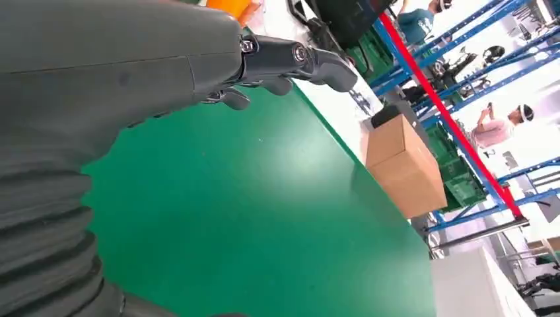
camera to point (136, 287) distance pls
Measure in mm. No need to be exact. Number only.
Answer:
246
